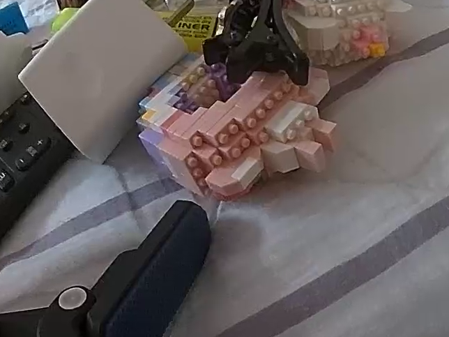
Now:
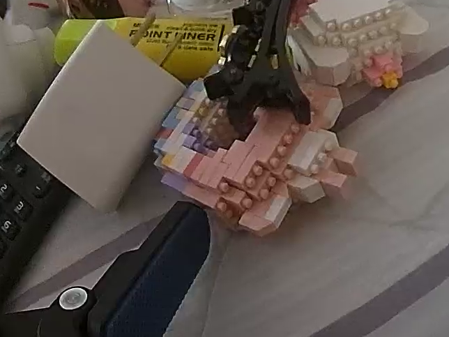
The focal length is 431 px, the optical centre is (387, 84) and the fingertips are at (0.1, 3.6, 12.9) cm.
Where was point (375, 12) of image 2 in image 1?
out of view
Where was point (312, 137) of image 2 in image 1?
[293, 107]
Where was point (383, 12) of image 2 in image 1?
out of view
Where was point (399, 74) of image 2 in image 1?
[385, 46]
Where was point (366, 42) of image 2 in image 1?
[354, 14]
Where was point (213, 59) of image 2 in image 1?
[208, 37]
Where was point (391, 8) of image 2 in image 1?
out of view
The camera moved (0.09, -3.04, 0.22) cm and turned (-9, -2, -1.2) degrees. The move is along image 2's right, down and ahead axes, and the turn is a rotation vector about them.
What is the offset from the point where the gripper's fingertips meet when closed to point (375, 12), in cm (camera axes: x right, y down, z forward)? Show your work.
Same point in image 1: out of view, so can't triangulate
Depth ≈ 13.6 cm
Right of the camera = (x − centre x) × depth / focal length = (375 − 387) × 13.6 / 431 = -0.4 cm
Down from the camera = (y − centre y) × depth / focal length = (12 − 84) × 13.6 / 431 = -2.3 cm
From the fingertips = (right, down, depth) − fingertips = (-0.4, -2.3, 13.6) − (0.1, 3.6, 12.9) = (-0.5, -5.9, 0.7) cm
Between the fingers? no
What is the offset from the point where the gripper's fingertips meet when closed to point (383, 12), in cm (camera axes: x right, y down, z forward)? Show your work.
Same point in image 1: out of view, so can't triangulate
Depth ≈ 13.7 cm
Right of the camera = (x − centre x) × depth / focal length = (383 − 387) × 13.7 / 431 = -0.1 cm
Down from the camera = (y − centre y) × depth / focal length = (12 − 84) × 13.7 / 431 = -2.3 cm
From the fingertips = (right, down, depth) − fingertips = (-0.1, -2.3, 13.7) − (0.1, 3.6, 12.9) = (-0.2, -5.9, 0.8) cm
Between the fingers? no
